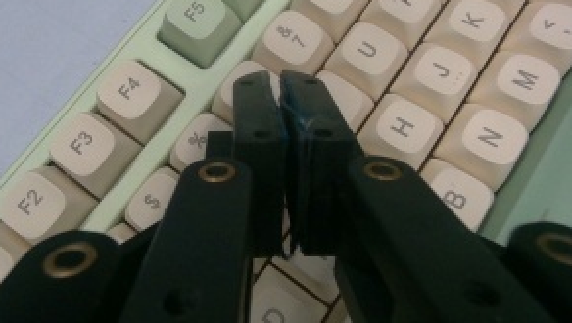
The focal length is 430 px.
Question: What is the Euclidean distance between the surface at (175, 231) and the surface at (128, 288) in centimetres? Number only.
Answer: 1.1

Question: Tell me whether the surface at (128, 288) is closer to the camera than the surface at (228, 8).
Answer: yes

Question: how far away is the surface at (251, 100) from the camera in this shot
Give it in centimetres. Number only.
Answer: 9.2

